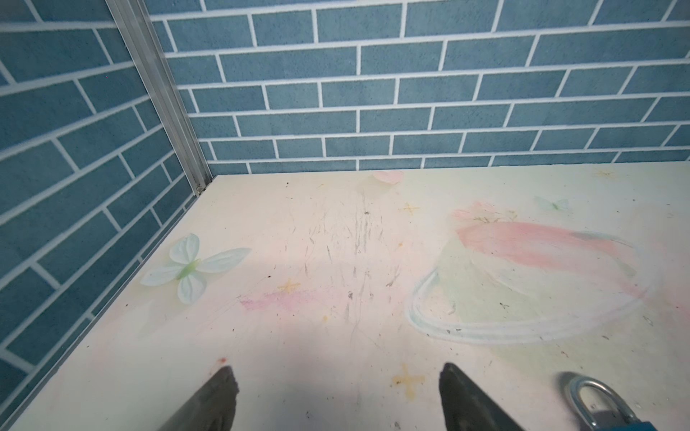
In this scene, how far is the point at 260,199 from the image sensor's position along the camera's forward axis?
15.21 inches

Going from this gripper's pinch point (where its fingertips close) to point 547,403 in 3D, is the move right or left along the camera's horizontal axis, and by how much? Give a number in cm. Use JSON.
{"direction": "right", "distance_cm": 15.0}

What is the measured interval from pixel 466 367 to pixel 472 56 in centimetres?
39.9

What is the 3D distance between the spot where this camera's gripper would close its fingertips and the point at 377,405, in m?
0.107

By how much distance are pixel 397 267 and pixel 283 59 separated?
343mm

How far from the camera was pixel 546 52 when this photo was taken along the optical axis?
1.155 ft

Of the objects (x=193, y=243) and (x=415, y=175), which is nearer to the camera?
(x=193, y=243)

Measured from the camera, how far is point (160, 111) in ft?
1.313

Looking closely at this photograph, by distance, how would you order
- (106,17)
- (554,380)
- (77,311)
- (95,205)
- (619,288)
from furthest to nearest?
1. (106,17)
2. (95,205)
3. (77,311)
4. (619,288)
5. (554,380)

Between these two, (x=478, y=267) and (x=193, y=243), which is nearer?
(x=478, y=267)

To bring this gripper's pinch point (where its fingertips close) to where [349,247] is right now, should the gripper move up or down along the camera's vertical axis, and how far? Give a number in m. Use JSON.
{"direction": "up", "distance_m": 0.037}

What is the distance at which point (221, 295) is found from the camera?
25.5cm

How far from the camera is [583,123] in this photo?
0.406m

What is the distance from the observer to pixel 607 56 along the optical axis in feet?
1.154

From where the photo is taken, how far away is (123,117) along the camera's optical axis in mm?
340

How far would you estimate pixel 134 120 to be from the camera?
0.357m

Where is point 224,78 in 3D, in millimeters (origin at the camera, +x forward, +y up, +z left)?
(396, 240, 182)

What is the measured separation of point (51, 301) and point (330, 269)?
29.6 cm

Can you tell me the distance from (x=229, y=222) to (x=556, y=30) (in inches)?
20.61

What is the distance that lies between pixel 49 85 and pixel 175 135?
0.172 meters

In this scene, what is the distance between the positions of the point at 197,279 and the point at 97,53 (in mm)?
304

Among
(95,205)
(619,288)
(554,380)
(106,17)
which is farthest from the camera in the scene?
(106,17)

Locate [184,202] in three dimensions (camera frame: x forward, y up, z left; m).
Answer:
(0.462, 0.059, 0.288)

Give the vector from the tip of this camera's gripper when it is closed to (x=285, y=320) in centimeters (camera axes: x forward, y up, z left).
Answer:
(13.5, -2.4, 4.7)

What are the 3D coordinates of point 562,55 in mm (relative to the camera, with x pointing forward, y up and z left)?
(353, 246, -331)

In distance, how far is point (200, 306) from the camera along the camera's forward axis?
0.807ft

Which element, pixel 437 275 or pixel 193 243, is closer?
pixel 437 275
